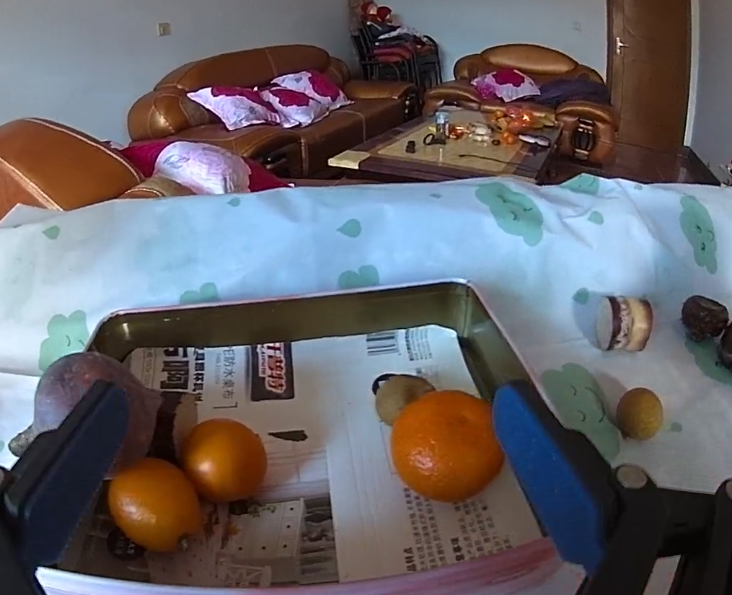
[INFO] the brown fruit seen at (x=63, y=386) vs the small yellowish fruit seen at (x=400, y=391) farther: small yellowish fruit
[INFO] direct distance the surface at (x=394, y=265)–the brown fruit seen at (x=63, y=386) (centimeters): 19.4
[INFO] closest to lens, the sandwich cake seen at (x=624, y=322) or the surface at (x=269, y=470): surface at (x=269, y=470)
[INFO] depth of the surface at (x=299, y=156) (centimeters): 218.7
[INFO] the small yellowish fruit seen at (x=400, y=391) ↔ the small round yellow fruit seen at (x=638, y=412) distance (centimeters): 12.1
